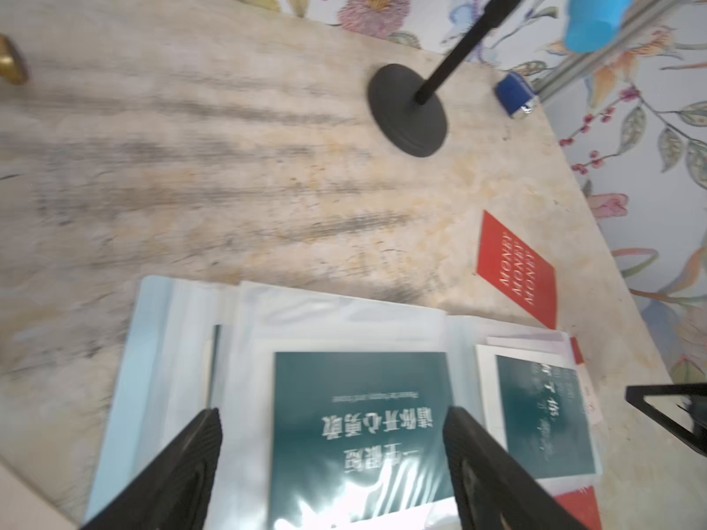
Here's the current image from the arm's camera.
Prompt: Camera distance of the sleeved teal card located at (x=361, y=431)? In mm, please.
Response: 199 millimeters

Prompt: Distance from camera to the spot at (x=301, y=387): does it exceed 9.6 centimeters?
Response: yes

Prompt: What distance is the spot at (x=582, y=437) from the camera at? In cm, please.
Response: 32.2 centimeters

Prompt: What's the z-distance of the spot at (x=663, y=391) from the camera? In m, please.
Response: 0.324 meters

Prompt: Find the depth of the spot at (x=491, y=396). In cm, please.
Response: 27.0 centimeters

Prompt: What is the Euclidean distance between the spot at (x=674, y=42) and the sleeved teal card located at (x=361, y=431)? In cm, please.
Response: 73.6 centimeters

